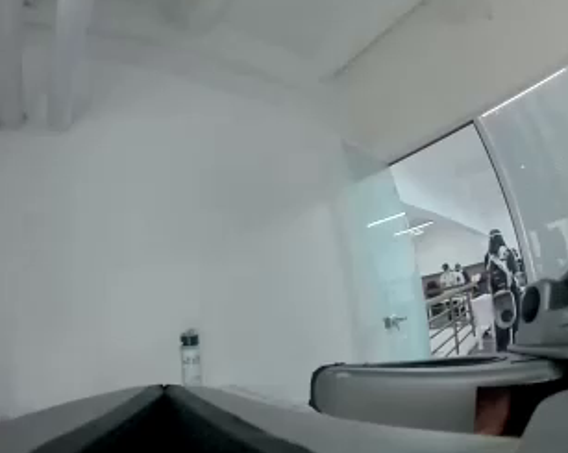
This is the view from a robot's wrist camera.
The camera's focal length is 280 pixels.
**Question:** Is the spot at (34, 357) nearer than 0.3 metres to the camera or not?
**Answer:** no

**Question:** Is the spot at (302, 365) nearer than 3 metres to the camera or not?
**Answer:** yes

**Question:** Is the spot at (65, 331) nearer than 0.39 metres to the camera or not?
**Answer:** no

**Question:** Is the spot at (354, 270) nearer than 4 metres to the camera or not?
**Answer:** yes

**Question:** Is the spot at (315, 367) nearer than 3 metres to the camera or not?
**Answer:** yes

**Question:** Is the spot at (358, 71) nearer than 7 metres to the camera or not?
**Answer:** yes

